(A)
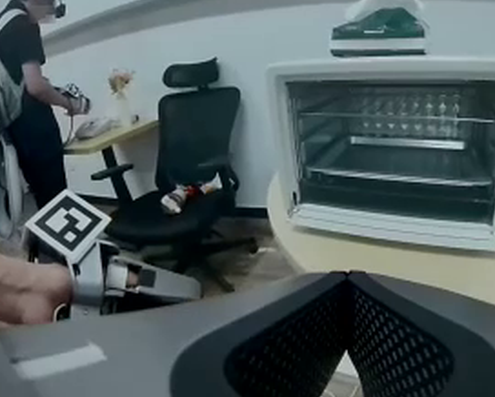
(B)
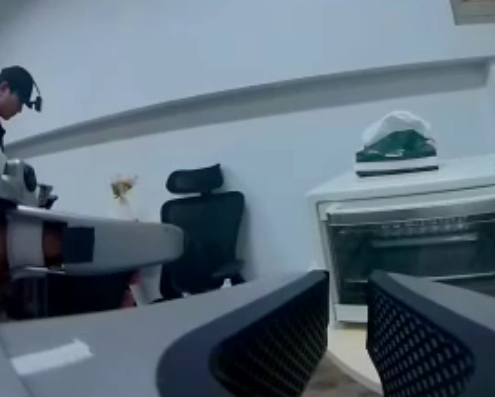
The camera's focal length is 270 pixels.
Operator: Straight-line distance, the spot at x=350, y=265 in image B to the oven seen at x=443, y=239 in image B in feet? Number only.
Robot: 0.8
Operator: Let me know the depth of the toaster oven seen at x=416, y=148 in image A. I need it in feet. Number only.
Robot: 1.6
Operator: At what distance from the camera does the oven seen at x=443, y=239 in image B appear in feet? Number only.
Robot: 1.6
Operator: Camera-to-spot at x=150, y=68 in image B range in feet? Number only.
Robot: 5.4
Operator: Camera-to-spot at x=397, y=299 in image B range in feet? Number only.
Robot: 0.3
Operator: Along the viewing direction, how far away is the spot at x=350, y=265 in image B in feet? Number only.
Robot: 1.6
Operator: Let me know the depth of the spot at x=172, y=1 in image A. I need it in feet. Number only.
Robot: 4.7
